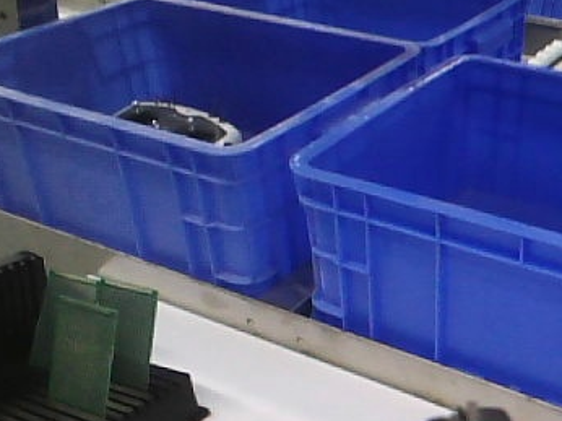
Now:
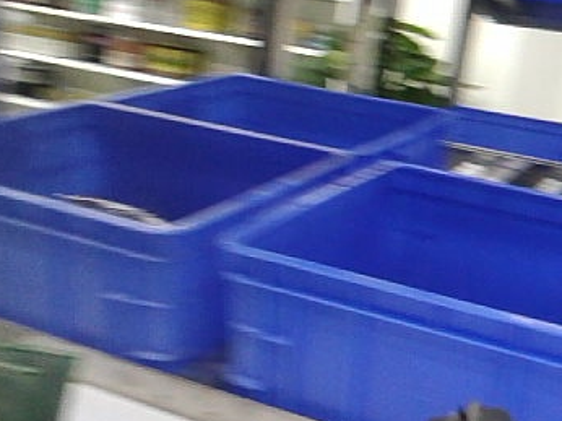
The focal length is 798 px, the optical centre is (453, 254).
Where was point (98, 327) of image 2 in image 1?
[174, 249]
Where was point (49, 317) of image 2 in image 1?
[126, 238]
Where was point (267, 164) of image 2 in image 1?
[335, 59]
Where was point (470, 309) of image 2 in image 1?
[561, 241]
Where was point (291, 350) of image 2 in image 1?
[369, 278]
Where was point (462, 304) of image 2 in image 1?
[552, 235]
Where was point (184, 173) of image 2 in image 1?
[251, 71]
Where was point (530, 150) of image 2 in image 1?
out of view
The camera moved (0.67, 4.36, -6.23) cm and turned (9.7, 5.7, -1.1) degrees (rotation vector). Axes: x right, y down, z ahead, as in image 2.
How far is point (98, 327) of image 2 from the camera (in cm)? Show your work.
Match in image 1: (174, 249)
Lens distortion: small
Corrected for the turn = (174, 249) rotated by (-9.7, -5.7, 1.1) degrees = (76, 382)
Shift in y = 382 - 327 = 55 px
Pixels from centre = 382 - 254 = 128 px
Depth = (focal length * move down - pixels from centre * move ahead) / shift = (798 * 4.36 - 128 * (-6.23)) / 55 = (3479.28 - (-797.44)) / 55 = 4276.72 / 55 = 77.8 cm
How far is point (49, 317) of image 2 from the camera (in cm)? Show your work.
Match in image 1: (126, 238)
Lens distortion: small
Corrected for the turn = (126, 238) rotated by (-9.7, -5.7, 1.1) degrees = (24, 369)
Shift in y = 369 - 317 = 52 px
Pixels from centre = 369 - 254 = 115 px
Depth = (focal length * move down - pixels from centre * move ahead) / shift = (798 * 4.36 - 115 * (-6.23)) / 52 = (3479.28 - (-716.45)) / 52 = 4195.73 / 52 = 80.7 cm
